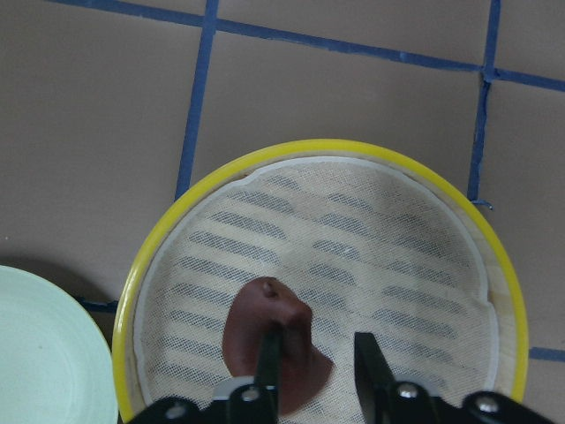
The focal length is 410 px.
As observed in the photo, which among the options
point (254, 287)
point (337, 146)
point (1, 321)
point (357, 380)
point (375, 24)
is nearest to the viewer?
point (357, 380)

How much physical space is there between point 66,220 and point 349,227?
22.5 cm

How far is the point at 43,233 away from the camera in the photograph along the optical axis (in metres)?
0.32

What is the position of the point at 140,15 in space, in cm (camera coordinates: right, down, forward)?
(-12.0, -16.5, 34.0)

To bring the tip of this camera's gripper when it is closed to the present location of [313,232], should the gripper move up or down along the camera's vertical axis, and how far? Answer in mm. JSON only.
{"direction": "up", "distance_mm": 45}

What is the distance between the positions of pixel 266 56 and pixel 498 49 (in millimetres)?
209

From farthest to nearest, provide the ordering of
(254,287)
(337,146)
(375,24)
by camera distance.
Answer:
(375,24)
(337,146)
(254,287)

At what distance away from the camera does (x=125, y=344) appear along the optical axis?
0.734ft

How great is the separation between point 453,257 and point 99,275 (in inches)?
10.38

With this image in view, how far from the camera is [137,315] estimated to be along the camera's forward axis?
0.23 metres

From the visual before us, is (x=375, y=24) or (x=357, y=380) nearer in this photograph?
(x=357, y=380)

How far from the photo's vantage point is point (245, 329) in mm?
179

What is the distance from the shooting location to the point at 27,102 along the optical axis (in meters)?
0.33

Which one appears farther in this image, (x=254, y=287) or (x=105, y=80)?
(x=105, y=80)

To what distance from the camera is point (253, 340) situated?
176mm

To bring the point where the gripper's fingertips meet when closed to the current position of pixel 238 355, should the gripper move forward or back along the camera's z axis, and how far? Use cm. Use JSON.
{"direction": "forward", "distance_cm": 2.0}

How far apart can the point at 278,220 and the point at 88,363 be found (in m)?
0.19

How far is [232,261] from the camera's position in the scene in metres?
0.25

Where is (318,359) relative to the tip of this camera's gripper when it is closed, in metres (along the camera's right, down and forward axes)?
(0.002, 0.006, 0.018)

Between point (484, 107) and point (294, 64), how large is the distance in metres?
0.17

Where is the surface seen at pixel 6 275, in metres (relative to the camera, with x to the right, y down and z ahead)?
(-0.205, 0.045, 0.300)

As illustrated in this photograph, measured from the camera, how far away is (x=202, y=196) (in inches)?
8.98

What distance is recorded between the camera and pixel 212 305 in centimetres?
25.0

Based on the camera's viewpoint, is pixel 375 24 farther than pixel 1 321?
Yes

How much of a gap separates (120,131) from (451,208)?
0.26m

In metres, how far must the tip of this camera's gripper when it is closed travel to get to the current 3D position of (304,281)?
0.10

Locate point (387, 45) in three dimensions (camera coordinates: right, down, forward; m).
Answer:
(0.090, -0.147, 0.357)
